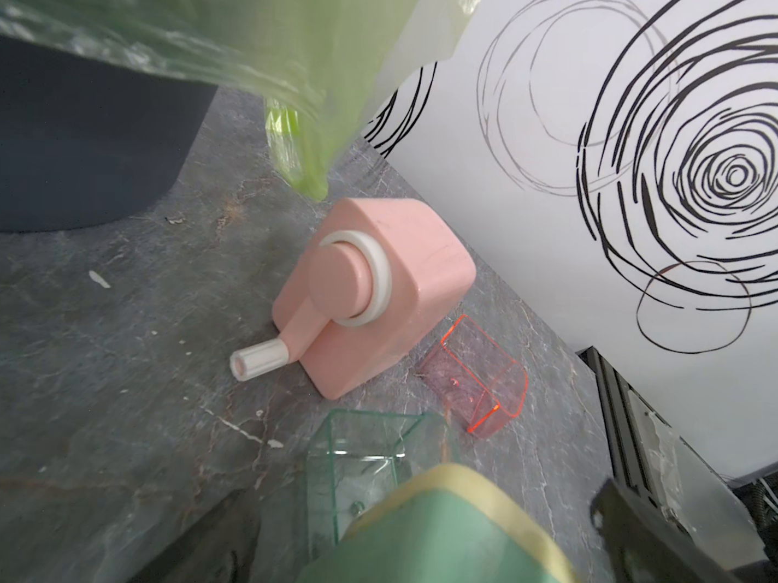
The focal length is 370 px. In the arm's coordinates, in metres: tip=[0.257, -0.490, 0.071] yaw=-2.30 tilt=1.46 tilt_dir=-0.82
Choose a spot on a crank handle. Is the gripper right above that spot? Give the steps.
Crank handle: at (340, 281)
Spot straight below the gripper: (426, 503)
Gap right in the image ≈ -0.038 m
Gap up in the image ≈ 0.065 m
Image right, in the arm's axes = (cos(yaw), sin(yaw)) = (cos(-2.30), sin(-2.30)) = (-0.666, -0.746)
Image up, in the arm's axes = (-sin(yaw), cos(yaw)) = (0.746, -0.666)
Move = gap right × image right + gap up × image up = -0.038 × (-0.666, -0.746) + 0.065 × (0.746, -0.666) = (0.074, -0.015) m
Goal = tip + move = (0.257, -0.490) + (0.074, -0.015) = (0.331, -0.505) m
Length of the move = √(0.074² + (-0.015)²) = 0.076 m
Lined up (within 0.02 m)? 0.076 ≥ 0.02, so no
